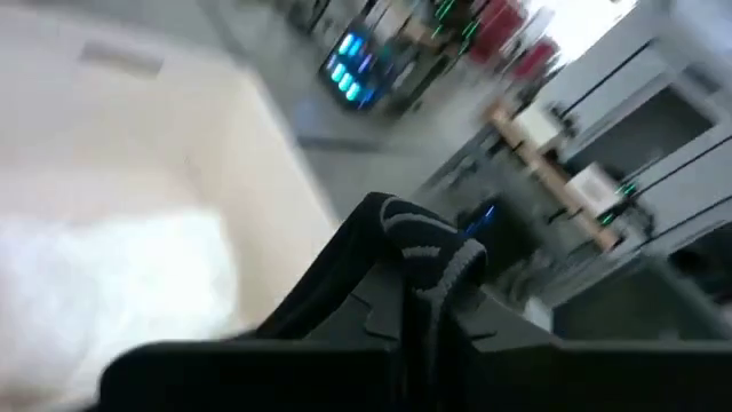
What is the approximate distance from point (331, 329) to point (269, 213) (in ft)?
1.467

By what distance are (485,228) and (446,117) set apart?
1809mm

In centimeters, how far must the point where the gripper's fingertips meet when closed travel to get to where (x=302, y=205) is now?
35.5

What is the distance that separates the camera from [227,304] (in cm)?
50.1

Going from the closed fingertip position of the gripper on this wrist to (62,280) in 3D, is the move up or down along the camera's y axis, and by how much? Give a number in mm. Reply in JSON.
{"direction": "down", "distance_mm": 63}

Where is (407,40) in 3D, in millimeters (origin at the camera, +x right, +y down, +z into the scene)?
(348, -1443, 3196)

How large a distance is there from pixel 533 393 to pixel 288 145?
459 mm

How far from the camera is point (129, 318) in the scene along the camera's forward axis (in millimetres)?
419

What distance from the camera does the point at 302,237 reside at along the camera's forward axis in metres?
0.450

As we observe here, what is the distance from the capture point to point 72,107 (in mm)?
433

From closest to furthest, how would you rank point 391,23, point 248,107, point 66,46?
point 66,46, point 248,107, point 391,23

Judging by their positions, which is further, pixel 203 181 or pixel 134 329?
pixel 203 181

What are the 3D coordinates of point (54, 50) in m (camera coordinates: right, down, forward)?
(-0.328, -0.164, 0.384)

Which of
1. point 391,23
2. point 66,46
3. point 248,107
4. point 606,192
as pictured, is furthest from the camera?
point 391,23

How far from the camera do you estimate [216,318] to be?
0.481m

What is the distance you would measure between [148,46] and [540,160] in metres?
2.624

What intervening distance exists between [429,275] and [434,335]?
0.014 meters

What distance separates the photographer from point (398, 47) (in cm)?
321.9

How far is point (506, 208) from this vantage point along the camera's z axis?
2.629 meters

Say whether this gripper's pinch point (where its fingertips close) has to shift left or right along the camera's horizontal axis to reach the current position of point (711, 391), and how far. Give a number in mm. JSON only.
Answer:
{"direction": "right", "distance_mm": 22}

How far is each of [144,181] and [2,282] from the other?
21.1 cm

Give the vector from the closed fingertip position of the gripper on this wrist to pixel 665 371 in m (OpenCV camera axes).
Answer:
(0.017, -0.003, -0.075)

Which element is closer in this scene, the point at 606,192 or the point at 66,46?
the point at 66,46

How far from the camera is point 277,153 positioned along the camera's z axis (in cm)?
48.0

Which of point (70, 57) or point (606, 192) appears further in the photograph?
point (606, 192)

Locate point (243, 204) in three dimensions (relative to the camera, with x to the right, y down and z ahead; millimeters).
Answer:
(-177, -4, 525)

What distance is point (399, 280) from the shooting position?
8.2 centimetres
